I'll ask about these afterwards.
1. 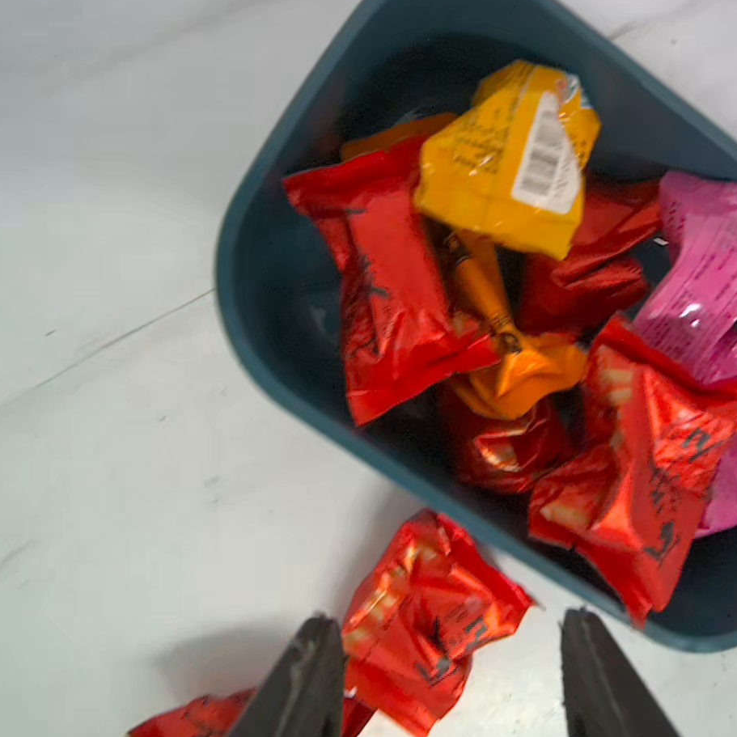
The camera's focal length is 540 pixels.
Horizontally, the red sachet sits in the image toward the right.
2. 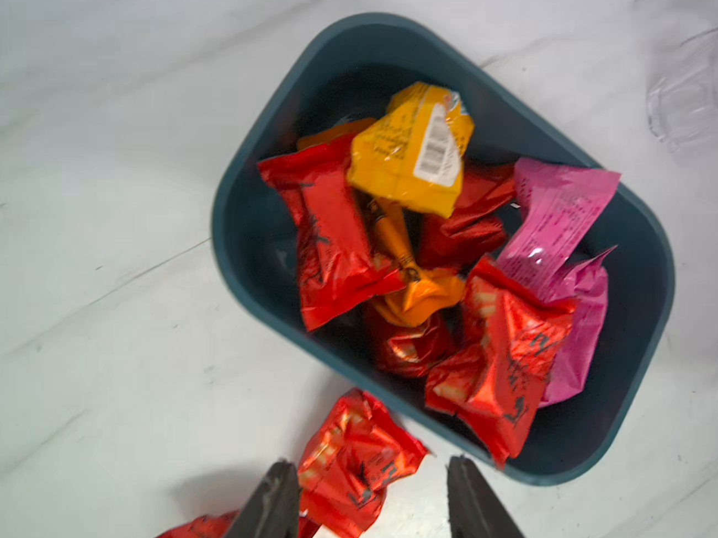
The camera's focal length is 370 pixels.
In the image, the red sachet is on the right.
